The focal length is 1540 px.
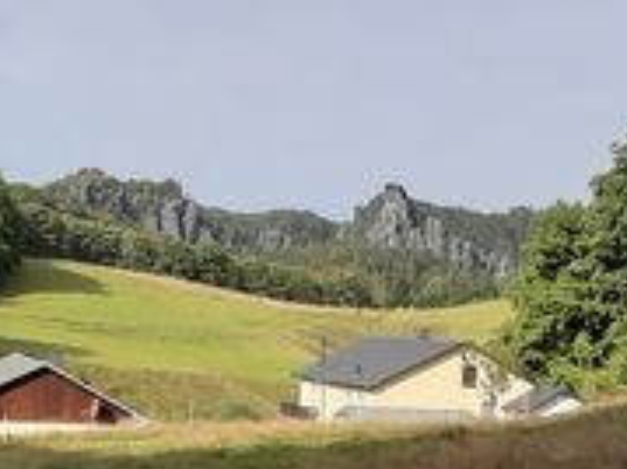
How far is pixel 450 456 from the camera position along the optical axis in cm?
2950

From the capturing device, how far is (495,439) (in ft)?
110

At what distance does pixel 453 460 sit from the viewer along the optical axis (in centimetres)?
2881

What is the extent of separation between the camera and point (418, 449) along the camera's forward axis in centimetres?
3391

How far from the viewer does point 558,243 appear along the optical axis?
7294 centimetres

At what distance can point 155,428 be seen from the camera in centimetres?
5791

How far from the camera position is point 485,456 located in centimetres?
2874

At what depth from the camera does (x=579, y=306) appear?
70.1m

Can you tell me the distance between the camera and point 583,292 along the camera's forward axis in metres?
70.5
